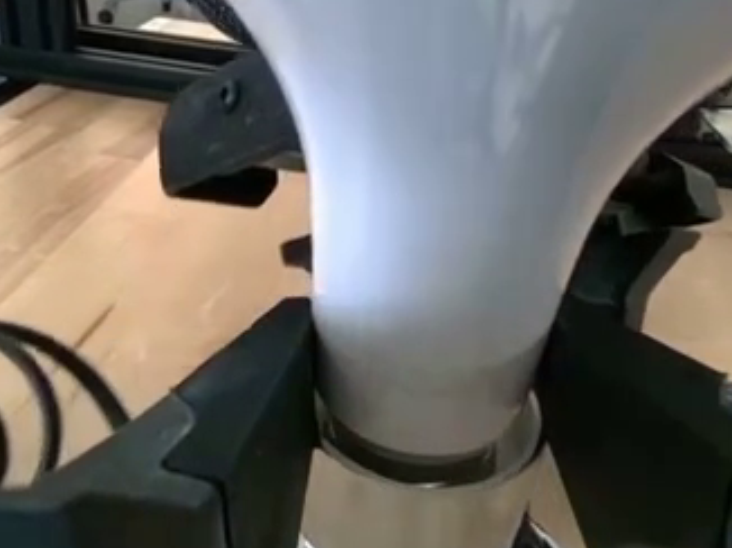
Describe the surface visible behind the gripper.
It is a light brown wooden surface with visible grain.
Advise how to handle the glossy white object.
Grip its narrow part gently but firmly.
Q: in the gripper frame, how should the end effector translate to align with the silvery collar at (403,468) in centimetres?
left: 0.5; down: 0.9
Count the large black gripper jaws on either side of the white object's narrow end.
There are two large black jaws.
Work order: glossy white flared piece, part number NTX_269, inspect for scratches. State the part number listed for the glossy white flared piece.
NTX_269
